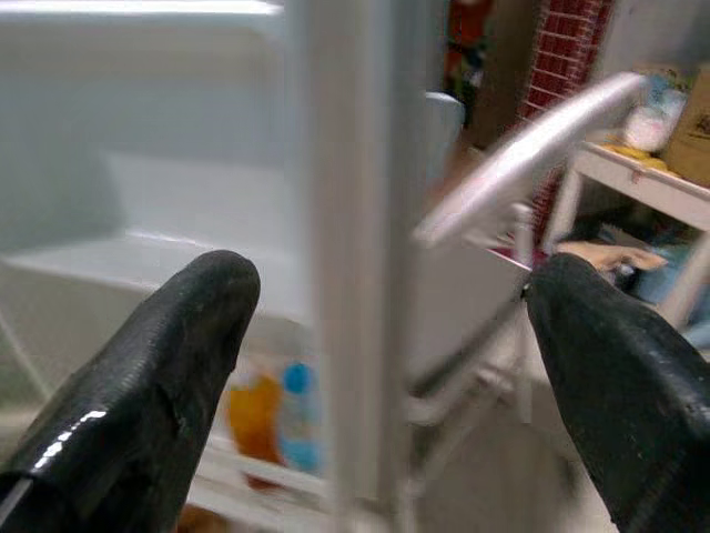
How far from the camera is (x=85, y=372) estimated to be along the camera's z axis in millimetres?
60

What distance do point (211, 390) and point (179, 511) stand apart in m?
0.019

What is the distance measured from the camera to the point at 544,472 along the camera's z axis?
889mm

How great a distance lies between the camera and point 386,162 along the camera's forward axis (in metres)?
0.278

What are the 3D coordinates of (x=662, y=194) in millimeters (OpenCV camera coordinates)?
(785, -173, 1130)

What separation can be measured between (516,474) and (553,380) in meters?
0.936

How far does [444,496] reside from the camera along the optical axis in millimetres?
855

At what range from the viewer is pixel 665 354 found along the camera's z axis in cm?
6.3

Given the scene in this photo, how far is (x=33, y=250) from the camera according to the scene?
0.421 meters

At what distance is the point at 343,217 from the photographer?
28.0 centimetres

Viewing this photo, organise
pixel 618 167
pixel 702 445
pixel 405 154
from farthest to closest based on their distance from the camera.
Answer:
pixel 618 167
pixel 405 154
pixel 702 445

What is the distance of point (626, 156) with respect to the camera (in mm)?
1228

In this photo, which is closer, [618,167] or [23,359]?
[23,359]

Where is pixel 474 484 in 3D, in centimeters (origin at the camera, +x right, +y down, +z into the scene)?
(23.3, 43.8, 87.2)

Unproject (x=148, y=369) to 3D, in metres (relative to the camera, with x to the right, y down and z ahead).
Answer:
(-0.028, 0.015, 0.060)

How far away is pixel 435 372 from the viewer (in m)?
0.581

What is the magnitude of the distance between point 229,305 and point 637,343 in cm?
6.9

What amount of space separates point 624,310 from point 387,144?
218 mm

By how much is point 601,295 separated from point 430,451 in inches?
36.85

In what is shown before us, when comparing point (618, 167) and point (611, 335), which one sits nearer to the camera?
point (611, 335)

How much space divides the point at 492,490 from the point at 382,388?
62.2 centimetres

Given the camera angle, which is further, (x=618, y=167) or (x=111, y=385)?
(x=618, y=167)

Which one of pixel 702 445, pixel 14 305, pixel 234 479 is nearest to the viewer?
pixel 702 445
